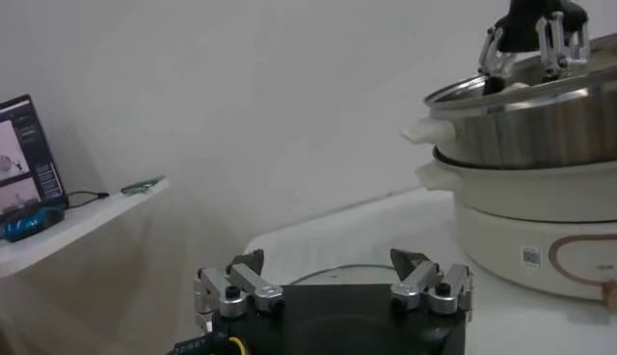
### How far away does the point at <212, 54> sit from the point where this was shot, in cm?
69.1 cm.

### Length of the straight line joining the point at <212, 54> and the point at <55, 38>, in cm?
36.1 cm.

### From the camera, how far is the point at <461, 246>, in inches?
17.5 in.

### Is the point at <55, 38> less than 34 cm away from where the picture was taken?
Nope.

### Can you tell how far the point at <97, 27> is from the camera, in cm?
69.3 cm.

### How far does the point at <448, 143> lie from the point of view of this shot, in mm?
364 mm.

